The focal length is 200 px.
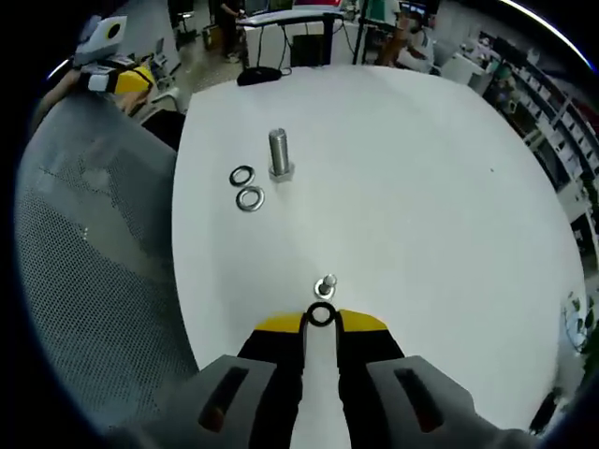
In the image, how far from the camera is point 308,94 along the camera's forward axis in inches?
14.05

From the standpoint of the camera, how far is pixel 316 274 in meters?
0.200

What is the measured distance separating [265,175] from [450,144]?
0.370 metres

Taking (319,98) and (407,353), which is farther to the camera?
(319,98)

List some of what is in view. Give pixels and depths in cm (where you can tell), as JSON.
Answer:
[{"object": "taller silver bolt", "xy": [278, 153], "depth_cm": 21.2}, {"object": "small upright silver threaded stud", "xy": [327, 283]}, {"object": "small dark metal ring washer", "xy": [321, 315]}]

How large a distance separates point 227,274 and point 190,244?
6.6 centimetres

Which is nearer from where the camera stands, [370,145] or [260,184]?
[260,184]

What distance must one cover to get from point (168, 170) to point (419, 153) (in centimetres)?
43.2

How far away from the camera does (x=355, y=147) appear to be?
28.4cm

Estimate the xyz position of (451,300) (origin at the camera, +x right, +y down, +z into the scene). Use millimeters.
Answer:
(170, 94, 187)

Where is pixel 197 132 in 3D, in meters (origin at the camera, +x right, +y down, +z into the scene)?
(-0.219, -0.176, 0.302)

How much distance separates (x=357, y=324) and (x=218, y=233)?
189mm

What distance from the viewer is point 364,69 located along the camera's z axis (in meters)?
0.460

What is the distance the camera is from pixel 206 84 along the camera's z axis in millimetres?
2004

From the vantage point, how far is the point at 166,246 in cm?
21.8

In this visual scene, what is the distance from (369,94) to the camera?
0.375m

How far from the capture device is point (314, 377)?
0.500ft

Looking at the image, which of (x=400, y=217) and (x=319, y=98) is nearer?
(x=400, y=217)
